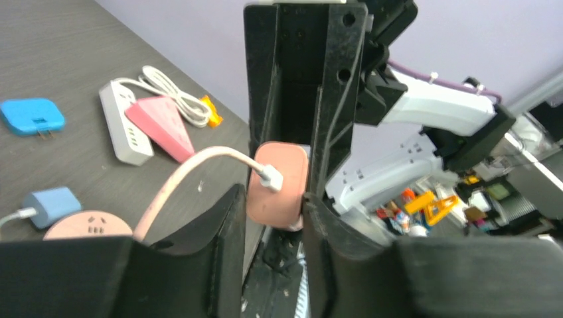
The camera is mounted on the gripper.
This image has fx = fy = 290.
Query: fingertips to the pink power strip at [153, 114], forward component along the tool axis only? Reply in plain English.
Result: Along the gripper's pointing direction, the pink power strip at [153, 114] lies ahead of the fingertips by 31.1cm.
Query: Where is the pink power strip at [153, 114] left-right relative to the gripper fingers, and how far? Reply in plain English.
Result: The arm's lateral step to align the jaws with the pink power strip at [153, 114] is 22.5cm to the left.
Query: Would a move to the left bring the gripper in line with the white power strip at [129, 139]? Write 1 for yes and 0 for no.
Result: 1
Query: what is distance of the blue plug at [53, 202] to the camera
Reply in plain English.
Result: Looking through the camera, the blue plug at [53, 202] is about 35.4cm away.
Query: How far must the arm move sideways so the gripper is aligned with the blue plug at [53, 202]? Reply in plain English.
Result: The left-right offset of the blue plug at [53, 202] with respect to the end effector is 28.1cm to the left.
